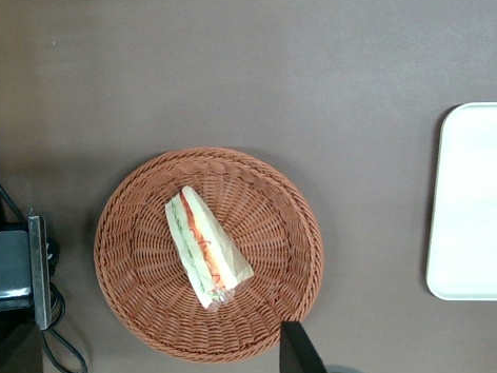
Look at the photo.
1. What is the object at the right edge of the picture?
A white rectangular tray
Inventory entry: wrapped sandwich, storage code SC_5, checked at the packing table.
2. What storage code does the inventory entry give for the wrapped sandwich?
The storage code given is SC_5.
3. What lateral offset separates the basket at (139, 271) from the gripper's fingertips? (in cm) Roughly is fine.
Left by 9 centimeters.
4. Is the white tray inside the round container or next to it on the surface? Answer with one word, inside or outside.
Outside
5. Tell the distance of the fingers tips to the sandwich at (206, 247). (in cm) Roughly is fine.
31 centimeters.
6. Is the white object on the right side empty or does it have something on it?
The visible part of it is empty.
